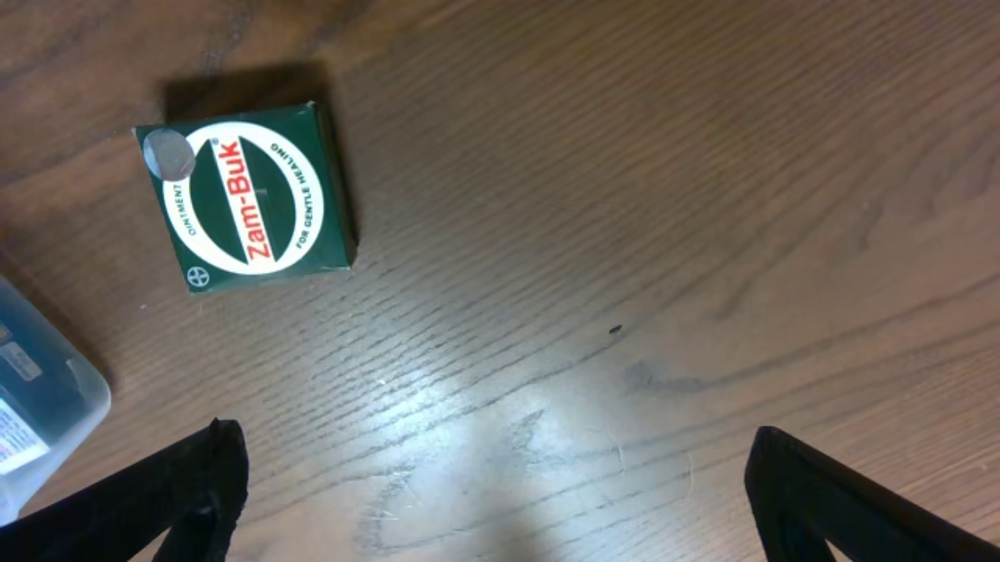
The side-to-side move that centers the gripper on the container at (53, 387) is one hundred seventy-nine millimetres left.
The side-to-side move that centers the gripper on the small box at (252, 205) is eighty-eight millimetres left.
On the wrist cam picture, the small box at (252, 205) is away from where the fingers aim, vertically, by twenty millimetres up.
